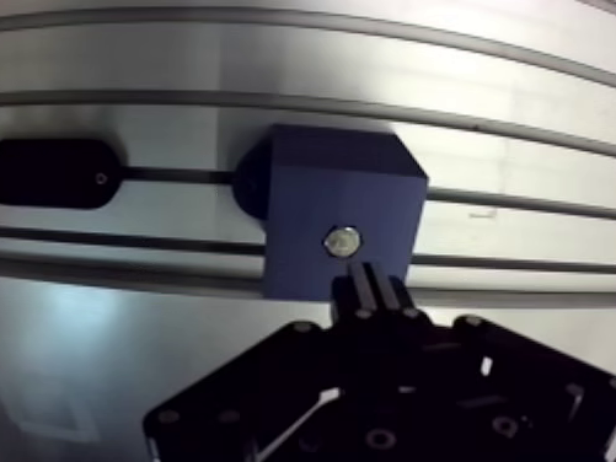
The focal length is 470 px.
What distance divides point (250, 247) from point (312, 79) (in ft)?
0.396

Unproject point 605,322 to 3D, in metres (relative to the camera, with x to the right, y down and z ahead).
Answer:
(0.265, 0.080, 0.352)

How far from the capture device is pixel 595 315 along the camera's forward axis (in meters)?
0.347

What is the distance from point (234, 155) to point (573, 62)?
0.761ft

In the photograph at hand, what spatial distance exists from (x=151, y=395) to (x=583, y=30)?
0.422m

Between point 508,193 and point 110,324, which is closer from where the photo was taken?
point 508,193

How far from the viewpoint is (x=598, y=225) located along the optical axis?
31.7cm

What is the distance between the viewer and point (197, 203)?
29.3 centimetres

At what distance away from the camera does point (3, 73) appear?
0.786ft

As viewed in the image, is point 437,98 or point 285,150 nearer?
point 285,150

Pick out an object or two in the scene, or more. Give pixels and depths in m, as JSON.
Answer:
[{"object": "blue block", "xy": [378, 203], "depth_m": 0.222}, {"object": "desk", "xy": [574, 97], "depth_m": 0.269}]

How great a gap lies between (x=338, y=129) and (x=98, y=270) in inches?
7.58

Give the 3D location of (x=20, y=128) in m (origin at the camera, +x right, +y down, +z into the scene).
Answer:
(-0.185, -0.067, 0.259)

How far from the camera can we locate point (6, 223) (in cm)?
29.0

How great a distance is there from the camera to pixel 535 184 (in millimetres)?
298

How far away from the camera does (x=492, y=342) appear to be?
0.122 m

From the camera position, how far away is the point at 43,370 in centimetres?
34.5

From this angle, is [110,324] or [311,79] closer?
[311,79]
